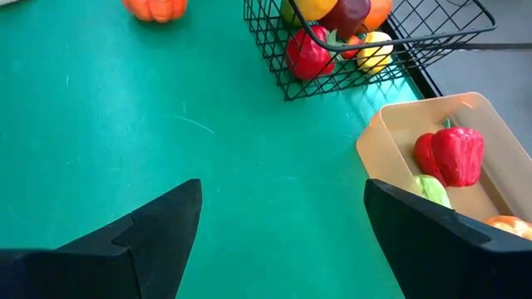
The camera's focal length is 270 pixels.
For a straight-on approach to the tan tray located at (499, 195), shift the end effector 30.3 centimeters right and 13.0 centimeters down.
To line the gripper up with the fruit located at (376, 13), it should move 15.8 centimeters right and 10.3 centimeters up.
Taken left-right from the claw, the red pepper located at (447, 149) is located 20.5 centimeters right.
